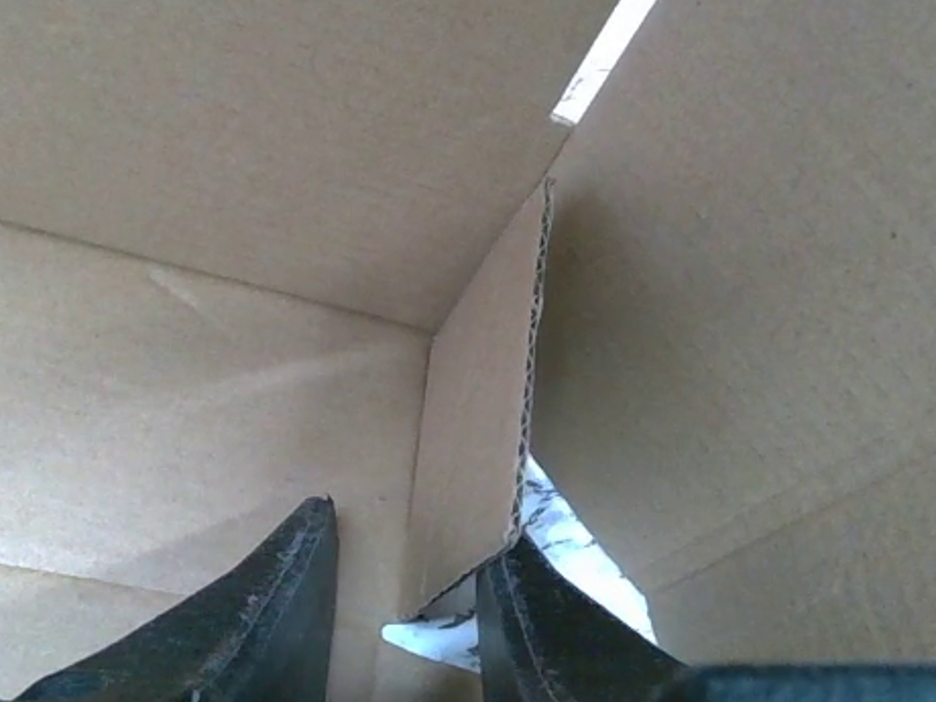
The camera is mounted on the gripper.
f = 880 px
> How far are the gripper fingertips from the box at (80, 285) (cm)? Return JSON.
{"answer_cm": 6.9}
